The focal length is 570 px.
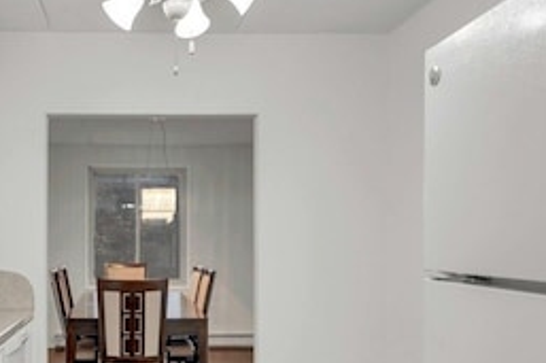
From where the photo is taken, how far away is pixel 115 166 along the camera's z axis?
664 cm

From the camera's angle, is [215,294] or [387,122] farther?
[215,294]

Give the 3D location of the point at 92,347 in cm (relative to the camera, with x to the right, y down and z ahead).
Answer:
(-139, 128, 412)

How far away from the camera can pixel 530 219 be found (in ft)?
3.05

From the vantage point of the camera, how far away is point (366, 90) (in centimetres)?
340

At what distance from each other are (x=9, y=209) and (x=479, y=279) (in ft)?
8.02

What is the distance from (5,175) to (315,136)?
1.68 m

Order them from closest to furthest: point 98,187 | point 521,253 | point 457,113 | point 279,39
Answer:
point 521,253
point 457,113
point 279,39
point 98,187

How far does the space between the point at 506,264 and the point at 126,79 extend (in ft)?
8.04

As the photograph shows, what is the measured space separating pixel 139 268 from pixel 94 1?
10.9ft

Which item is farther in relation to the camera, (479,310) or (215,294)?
(215,294)

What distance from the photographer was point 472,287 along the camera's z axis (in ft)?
3.53

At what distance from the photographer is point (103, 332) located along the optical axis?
341 centimetres

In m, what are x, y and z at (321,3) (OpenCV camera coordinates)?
(0.18, -0.82, 2.94)

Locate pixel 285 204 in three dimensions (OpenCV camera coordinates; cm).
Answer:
(4, 14, 321)

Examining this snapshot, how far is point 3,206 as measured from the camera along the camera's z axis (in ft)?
9.22

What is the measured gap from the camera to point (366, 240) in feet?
10.8

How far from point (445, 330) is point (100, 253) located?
19.5ft

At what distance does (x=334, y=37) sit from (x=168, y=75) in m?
0.92

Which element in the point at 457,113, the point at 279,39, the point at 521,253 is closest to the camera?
the point at 521,253

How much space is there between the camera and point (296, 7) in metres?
2.96

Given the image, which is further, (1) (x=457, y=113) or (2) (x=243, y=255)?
(2) (x=243, y=255)

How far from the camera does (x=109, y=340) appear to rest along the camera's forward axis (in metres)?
3.42
